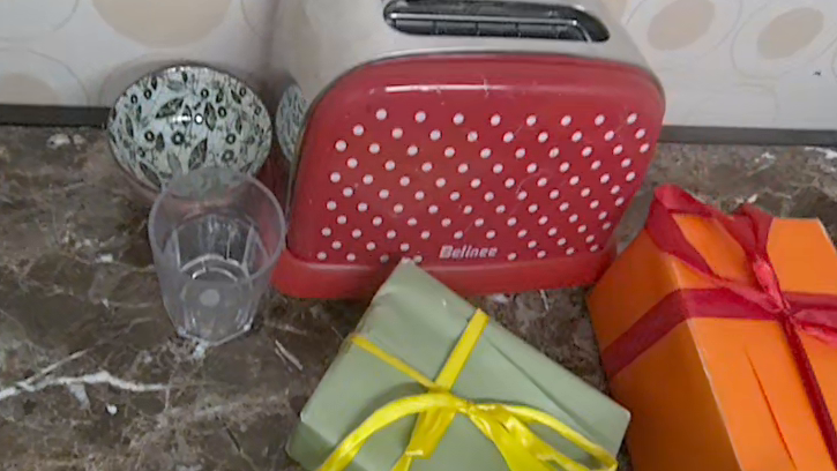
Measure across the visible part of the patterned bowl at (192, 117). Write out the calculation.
Actual size ≈ 11.7 cm
Edges: (109, 138), (267, 111)
Size in the image = √((267 - 109)² + (138 - 111)²) = 160 px
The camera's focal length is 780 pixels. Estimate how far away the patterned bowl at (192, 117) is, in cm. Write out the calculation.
Distance = focal length · actual size / size in the image = 780 · 11.7 / 160 = 57.0 cm
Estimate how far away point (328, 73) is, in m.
0.464
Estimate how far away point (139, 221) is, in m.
0.577
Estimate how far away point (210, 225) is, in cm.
53.3
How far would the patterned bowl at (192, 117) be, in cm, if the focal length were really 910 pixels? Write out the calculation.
Distance = focal length · actual size / size in the image = 910 · 11.7 / 160 = 66.5 cm
